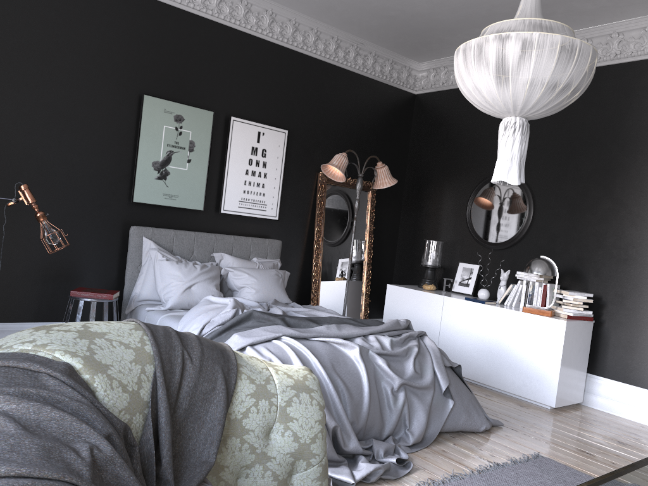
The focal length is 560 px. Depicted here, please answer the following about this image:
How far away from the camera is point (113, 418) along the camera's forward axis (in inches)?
49.0

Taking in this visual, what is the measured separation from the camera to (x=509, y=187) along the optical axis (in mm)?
6613

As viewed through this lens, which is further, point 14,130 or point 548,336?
point 548,336

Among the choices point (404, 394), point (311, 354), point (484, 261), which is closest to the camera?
point (311, 354)

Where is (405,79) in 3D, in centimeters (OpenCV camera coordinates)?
(111, -238, 765)

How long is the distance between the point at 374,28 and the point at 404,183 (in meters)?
2.20

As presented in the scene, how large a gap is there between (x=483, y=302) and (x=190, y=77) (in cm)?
390

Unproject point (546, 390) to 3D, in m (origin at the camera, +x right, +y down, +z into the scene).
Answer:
(2.16, 1.32, 5.44)

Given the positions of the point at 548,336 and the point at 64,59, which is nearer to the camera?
the point at 64,59

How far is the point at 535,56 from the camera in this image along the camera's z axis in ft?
9.40

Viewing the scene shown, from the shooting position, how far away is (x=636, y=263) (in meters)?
5.49

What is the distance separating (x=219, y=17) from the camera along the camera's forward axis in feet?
19.4

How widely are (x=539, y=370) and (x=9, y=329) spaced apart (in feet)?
16.3

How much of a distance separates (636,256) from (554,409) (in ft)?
5.57

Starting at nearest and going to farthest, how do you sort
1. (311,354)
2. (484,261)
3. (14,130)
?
1. (311,354)
2. (14,130)
3. (484,261)

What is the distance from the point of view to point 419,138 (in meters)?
7.79

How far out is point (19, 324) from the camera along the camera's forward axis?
5.05 meters

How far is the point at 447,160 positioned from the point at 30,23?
493 centimetres

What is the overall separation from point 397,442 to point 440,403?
1.66ft

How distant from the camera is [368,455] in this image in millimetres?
3670

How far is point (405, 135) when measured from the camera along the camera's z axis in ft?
25.8

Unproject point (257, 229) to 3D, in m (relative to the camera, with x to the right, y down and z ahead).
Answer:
(-0.77, -0.29, 6.51)
